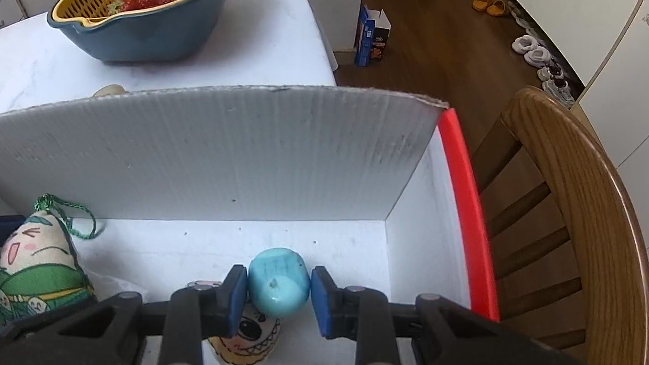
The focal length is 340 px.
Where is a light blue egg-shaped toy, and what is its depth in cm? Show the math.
Pixel: (277, 273)
Edge pixels: (278, 247), (278, 318)
Apparent size = 318 - 247 = 71 px
Real size ~ 2.9 cm
Depth = focal length * real size / apparent size = 340 * 2.9 / 71 = 13.9 cm
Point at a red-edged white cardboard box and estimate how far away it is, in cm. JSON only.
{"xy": [360, 180], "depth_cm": 17.2}
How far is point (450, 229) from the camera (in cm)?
11.4
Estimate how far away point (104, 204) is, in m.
0.198
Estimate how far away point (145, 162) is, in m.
0.162
